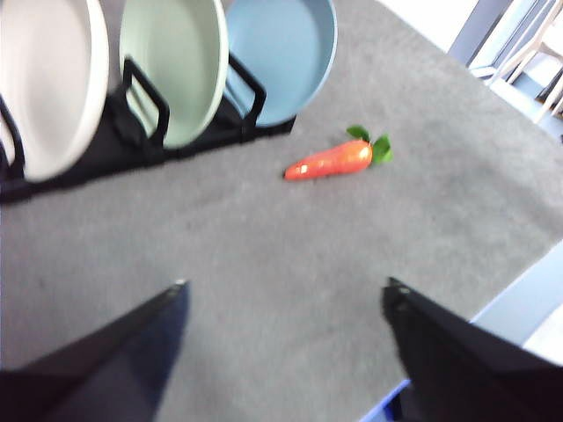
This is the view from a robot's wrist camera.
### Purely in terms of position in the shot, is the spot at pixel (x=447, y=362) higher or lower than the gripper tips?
lower

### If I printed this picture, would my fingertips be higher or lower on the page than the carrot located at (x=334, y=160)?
lower

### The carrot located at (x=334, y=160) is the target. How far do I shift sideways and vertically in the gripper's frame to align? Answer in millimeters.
right: 63 millimeters and down: 56 millimeters

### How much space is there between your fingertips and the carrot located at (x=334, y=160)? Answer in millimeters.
roughly 443 millimeters

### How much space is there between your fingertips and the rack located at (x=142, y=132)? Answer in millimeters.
roughly 429 millimeters

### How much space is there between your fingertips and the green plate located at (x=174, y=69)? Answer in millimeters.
roughly 444 millimeters

